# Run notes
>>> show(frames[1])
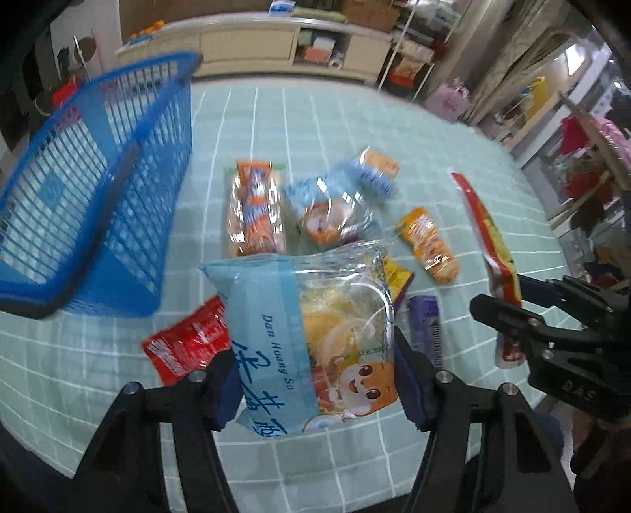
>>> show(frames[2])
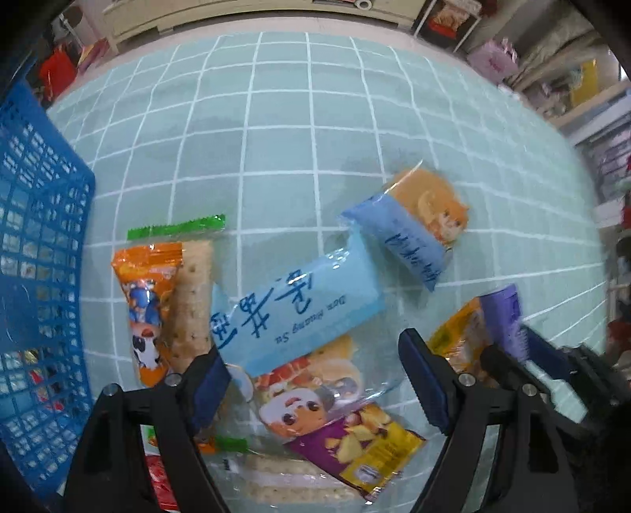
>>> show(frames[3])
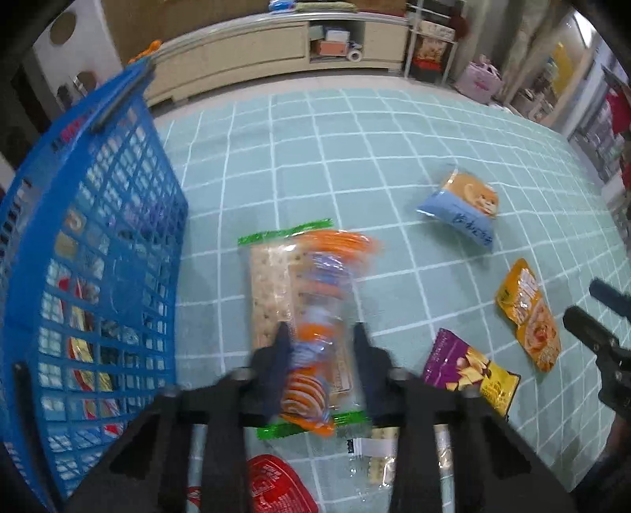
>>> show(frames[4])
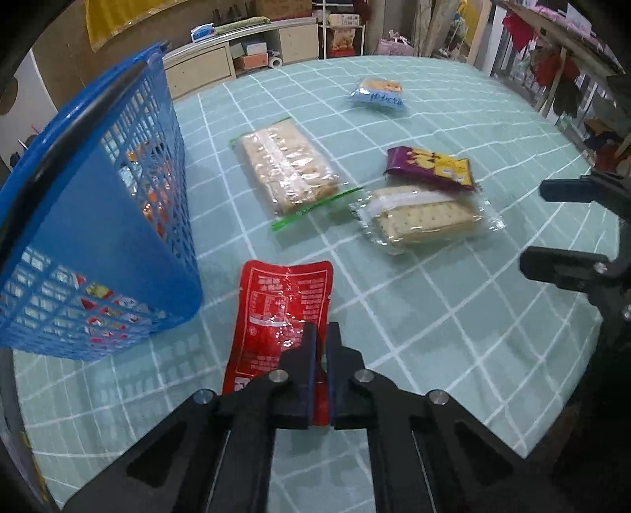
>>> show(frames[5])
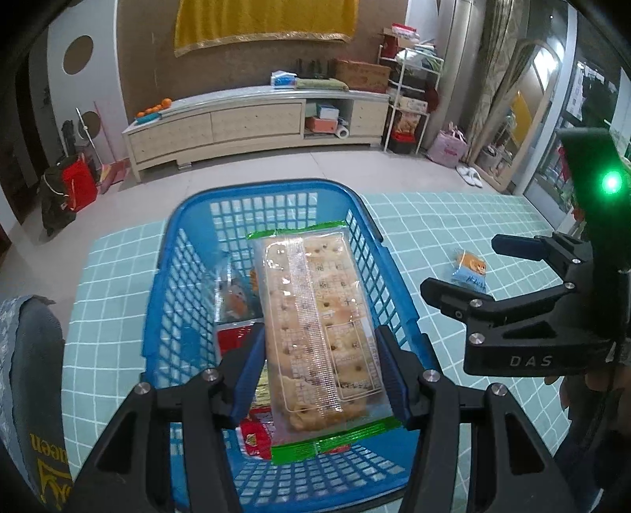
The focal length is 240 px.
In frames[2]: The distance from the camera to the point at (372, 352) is 13.0 centimeters.
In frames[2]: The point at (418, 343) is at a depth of 9.7 centimeters.
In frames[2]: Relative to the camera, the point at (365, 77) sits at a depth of 15.9 centimeters.
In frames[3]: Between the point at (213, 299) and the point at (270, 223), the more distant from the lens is the point at (270, 223).
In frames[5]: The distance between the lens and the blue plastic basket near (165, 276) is 15.6 centimeters.
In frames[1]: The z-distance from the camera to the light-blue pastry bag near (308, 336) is 9.4 centimeters.
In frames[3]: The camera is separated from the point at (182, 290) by 15.6 centimeters.
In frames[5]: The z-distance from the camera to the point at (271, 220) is 25.4 centimeters.
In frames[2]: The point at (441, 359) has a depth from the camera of 8.4 centimeters.
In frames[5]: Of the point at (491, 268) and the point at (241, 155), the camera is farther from the point at (241, 155).
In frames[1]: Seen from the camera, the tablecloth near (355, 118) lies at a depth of 33.9 centimeters.
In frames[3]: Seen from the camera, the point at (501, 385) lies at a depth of 11.0 centimeters.
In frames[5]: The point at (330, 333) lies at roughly 11.3 centimeters from the camera.
